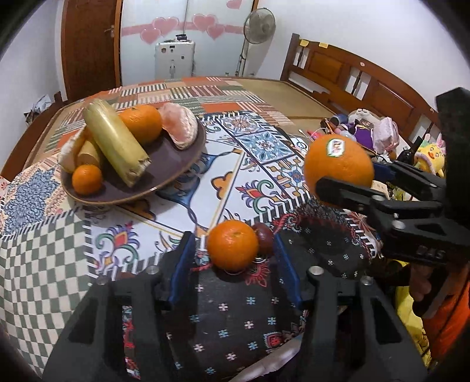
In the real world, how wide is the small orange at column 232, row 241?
3.4 cm
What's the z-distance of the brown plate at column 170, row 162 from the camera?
18.8 cm
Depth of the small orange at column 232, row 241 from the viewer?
11.3 cm
